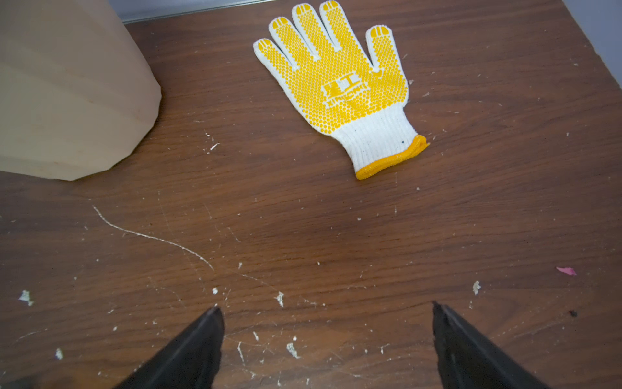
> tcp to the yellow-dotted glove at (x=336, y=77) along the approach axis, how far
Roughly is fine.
21 cm
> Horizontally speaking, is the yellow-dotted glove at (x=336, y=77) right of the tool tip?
yes
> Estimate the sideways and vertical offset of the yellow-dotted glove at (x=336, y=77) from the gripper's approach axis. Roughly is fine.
right by 2 cm, up by 9 cm
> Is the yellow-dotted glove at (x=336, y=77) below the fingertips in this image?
no
